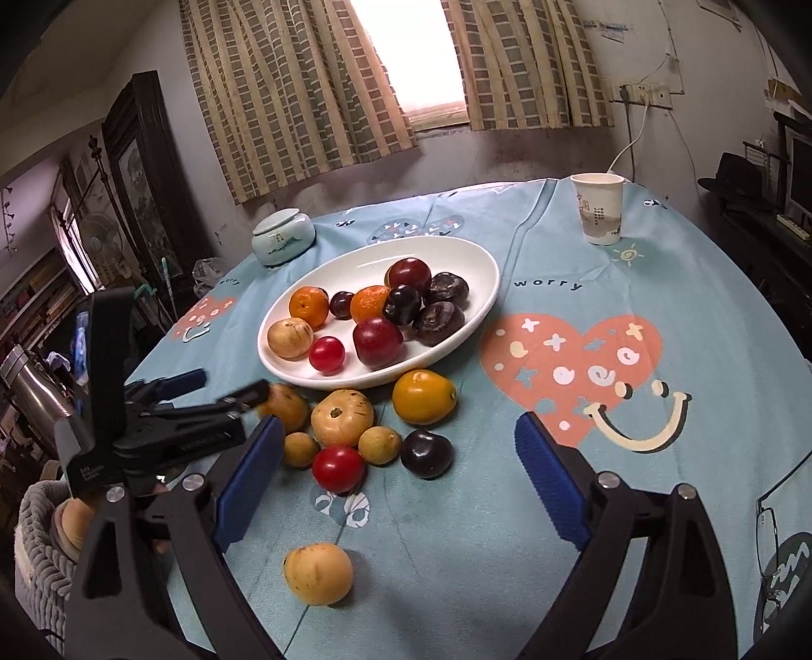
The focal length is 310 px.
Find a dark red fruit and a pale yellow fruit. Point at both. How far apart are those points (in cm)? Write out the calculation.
Dark red fruit: at (376, 337), depth ~ 23.9 cm
Pale yellow fruit: at (317, 571), depth ~ 11.5 cm
Gap in the image plane ~ 11.5 cm
Depth gap = 23.9 - 11.5 = 12.4 cm
Straight-line distance = sqrt(gap in the image plane**2 + depth gap**2) = sqrt(11.5**2 + 12.4**2) = 16.9 cm
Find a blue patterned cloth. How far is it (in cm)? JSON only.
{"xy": [461, 562], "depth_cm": 12.9}
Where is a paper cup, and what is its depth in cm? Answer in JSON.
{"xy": [599, 193], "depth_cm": 28.5}
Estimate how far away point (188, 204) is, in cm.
128.7
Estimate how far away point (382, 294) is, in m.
0.280
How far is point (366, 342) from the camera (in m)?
0.239
